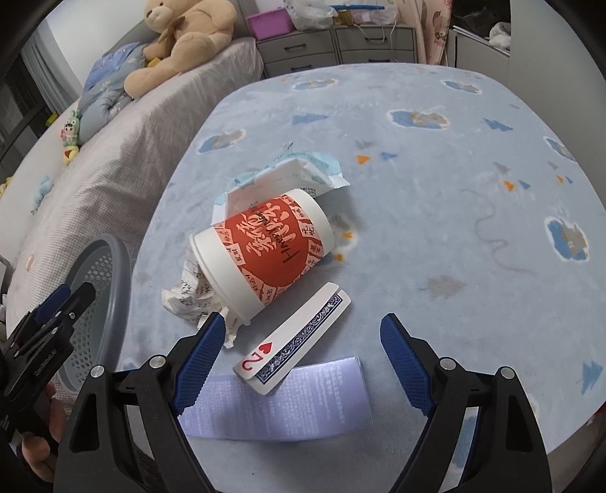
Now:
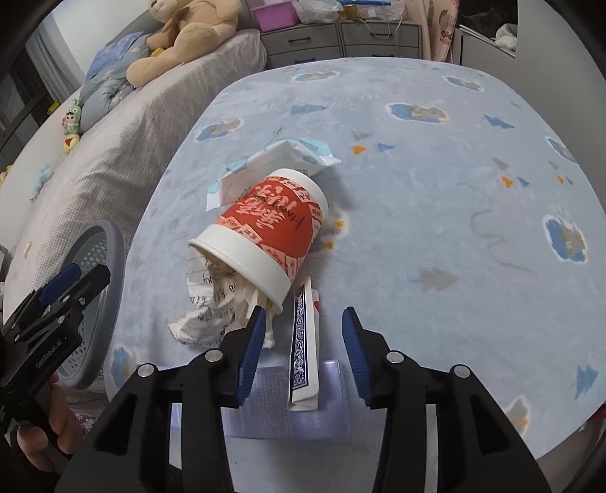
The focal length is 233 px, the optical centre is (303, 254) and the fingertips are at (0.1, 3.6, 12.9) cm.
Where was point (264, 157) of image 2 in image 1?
[272, 174]
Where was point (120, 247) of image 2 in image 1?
[125, 260]
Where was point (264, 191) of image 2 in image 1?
[270, 212]
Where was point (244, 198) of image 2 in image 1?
[249, 213]
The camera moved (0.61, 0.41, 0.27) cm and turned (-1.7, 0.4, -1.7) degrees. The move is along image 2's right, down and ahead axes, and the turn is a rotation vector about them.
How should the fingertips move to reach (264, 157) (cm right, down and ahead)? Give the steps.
Same point in image 1: (272, 174)
Lens distortion: small
With the camera's turn undone = (272, 174) rotated by (1.7, -0.4, 1.7) degrees = (273, 165)
Disparity in x = 273 - 264 = 9 px, too small to triangulate
Estimated depth ≈ 15.1 cm
Right of the camera ≈ -2.7 cm
Down from the camera ≈ -6.7 cm
From the fingertips = (right, down, depth) - fingertips = (-2.7, -6.7, 15.1) - (0.1, 3.6, 12.9) = (-2.8, -10.3, 2.2) cm
Is that point where the fingertips would close? no
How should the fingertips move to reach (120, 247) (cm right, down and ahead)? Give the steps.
Same point in image 1: (125, 260)
Lens distortion: too large to triangulate
Estimated depth ≈ 22.7 cm
Right of the camera ≈ -23.1 cm
Down from the camera ≈ -0.8 cm
From the fingertips = (right, down, depth) - fingertips = (-23.1, -0.8, 22.7) - (0.1, 3.6, 12.9) = (-23.2, -4.4, 9.8) cm
Is that point where the fingertips would close? no
